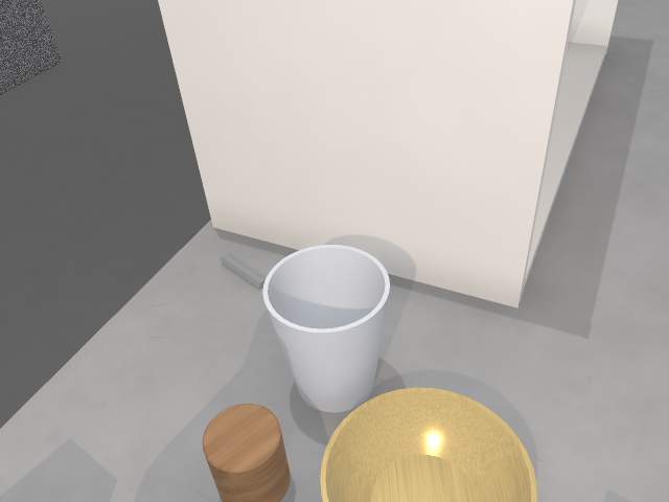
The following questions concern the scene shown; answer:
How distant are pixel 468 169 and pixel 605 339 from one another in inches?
6.46

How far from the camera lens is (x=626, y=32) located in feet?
2.876

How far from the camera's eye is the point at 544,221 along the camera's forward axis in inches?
21.37

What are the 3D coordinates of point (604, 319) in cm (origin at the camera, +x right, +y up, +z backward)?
(20.6, -5.2, -46.8)

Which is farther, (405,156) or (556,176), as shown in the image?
(556,176)

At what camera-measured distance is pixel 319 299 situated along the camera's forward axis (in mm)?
431

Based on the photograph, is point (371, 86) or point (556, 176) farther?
point (556, 176)

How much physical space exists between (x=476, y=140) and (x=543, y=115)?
4.7cm

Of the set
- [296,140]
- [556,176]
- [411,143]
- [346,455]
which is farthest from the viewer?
[556,176]

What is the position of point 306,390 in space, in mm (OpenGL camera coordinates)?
(-18, -93, -410)

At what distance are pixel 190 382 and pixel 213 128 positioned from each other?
0.675ft

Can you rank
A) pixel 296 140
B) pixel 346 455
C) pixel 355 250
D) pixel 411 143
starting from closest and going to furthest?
1. pixel 346 455
2. pixel 355 250
3. pixel 411 143
4. pixel 296 140

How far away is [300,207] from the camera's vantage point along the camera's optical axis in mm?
521

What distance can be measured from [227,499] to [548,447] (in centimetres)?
20.2

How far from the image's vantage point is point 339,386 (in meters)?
0.395

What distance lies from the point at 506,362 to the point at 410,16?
24.6cm

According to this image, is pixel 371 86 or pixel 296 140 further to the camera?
pixel 296 140

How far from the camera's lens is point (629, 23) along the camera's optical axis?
90.2 cm

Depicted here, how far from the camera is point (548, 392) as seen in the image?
1.382 feet

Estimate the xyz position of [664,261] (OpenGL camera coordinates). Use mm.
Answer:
(275, -9, -512)

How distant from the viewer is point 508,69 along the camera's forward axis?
0.370m

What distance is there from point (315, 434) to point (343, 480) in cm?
5.2

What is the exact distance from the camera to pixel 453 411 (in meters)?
0.384
